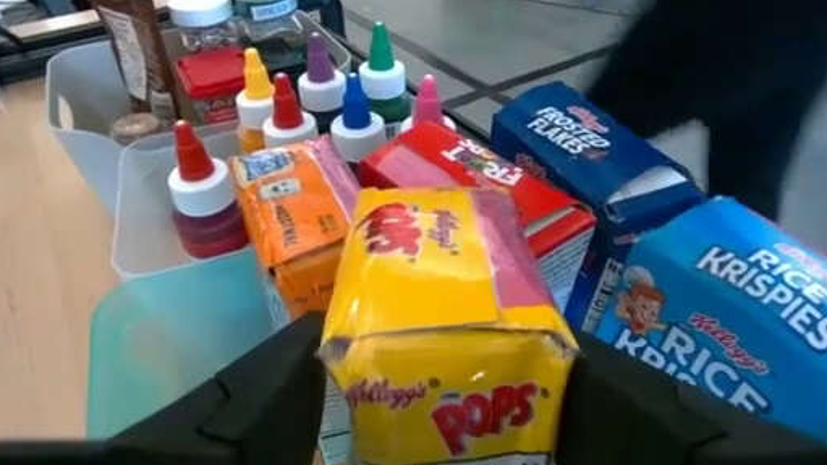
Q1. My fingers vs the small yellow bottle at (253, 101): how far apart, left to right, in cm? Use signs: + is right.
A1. -8.1

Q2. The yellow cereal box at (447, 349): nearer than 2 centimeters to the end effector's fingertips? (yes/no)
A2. no

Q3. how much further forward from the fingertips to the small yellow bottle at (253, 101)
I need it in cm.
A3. 19.6

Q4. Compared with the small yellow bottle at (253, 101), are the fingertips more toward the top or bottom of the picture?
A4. bottom

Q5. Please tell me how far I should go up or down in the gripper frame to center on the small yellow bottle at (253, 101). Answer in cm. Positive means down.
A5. -3.0

